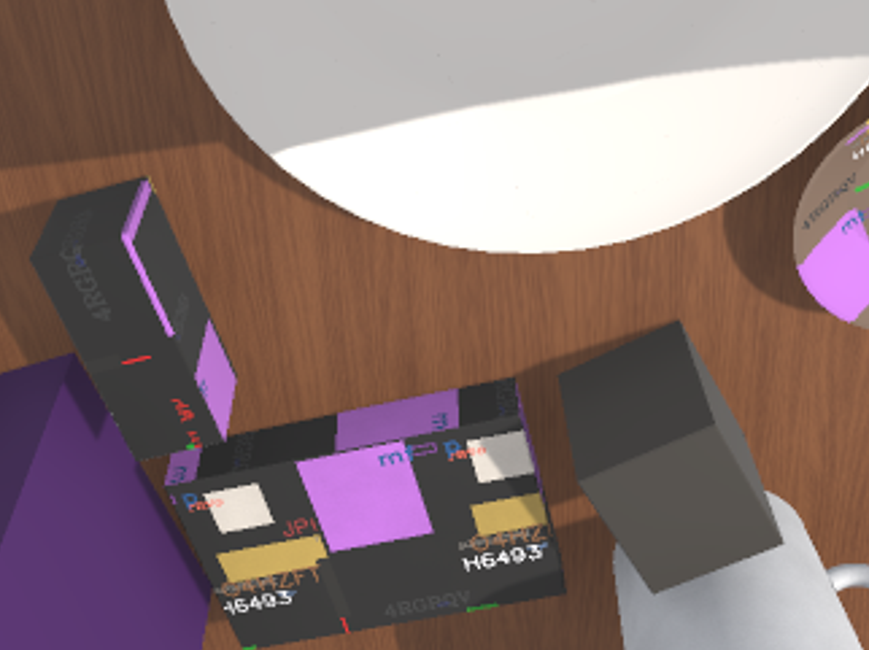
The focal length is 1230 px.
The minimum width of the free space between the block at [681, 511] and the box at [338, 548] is 18 millimetres.
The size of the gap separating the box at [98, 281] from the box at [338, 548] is 29 millimetres.
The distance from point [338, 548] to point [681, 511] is 152 millimetres.
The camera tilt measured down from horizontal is 56°.
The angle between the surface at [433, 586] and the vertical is 90°.
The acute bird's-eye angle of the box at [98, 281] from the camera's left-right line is 75°.
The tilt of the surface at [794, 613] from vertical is 3°.
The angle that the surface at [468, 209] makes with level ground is 25°.
